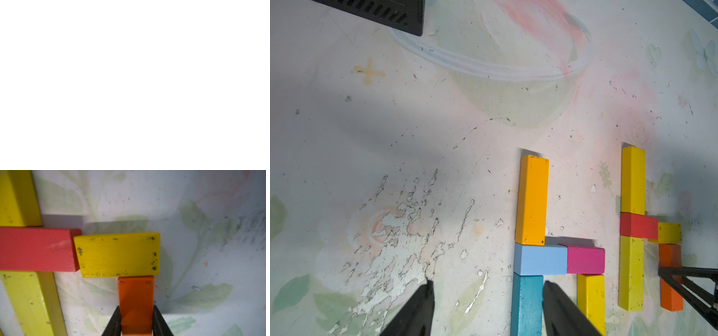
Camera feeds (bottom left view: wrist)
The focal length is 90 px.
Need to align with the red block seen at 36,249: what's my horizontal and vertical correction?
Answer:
left by 6.9 centimetres, up by 6.2 centimetres
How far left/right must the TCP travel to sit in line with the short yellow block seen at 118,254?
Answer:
left by 1.1 centimetres
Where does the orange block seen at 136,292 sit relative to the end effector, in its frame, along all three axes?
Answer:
right by 0.2 centimetres, up by 3.1 centimetres, back by 1.0 centimetres
